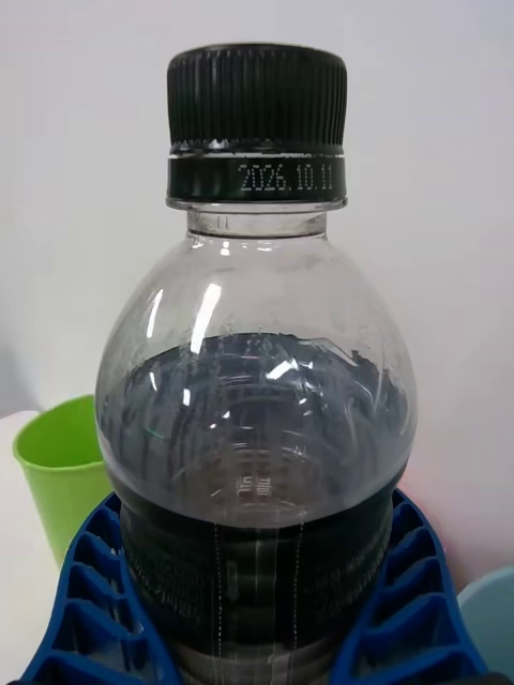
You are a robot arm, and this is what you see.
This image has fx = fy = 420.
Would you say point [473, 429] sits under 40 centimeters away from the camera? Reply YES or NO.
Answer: YES
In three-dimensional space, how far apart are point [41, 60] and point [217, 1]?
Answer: around 301 millimeters
